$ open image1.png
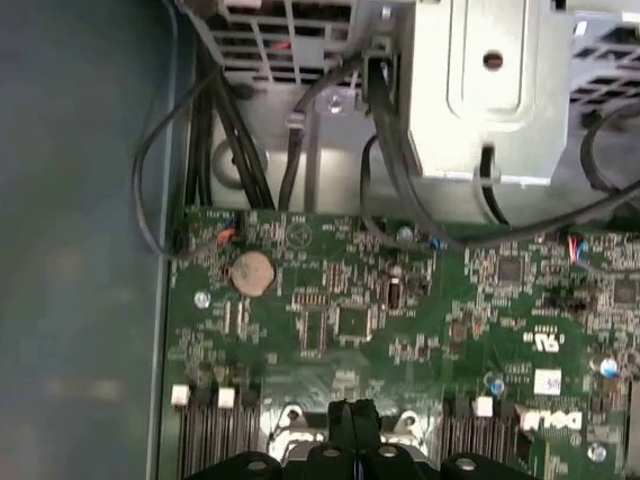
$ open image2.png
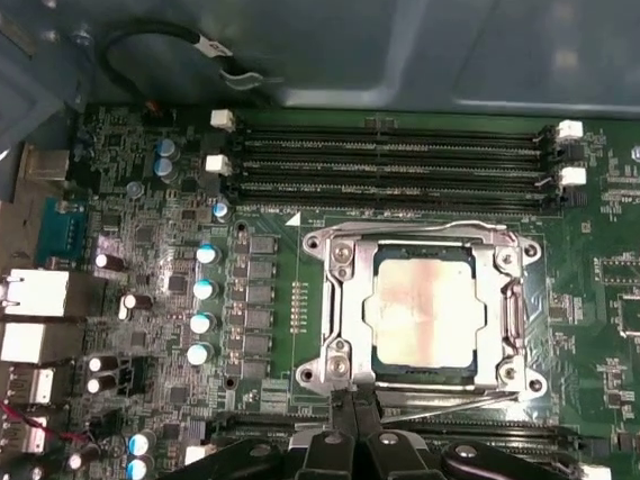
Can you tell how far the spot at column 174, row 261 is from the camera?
0.20 m

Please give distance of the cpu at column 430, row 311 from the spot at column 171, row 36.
0.14 m

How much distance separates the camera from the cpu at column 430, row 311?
0.18 m

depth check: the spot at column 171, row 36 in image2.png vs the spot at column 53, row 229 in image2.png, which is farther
the spot at column 53, row 229 in image2.png

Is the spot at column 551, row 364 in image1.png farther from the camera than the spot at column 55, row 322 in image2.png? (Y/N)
Y

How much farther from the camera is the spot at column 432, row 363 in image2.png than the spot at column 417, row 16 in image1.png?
0.05 m

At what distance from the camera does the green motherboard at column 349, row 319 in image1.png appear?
0.21 m

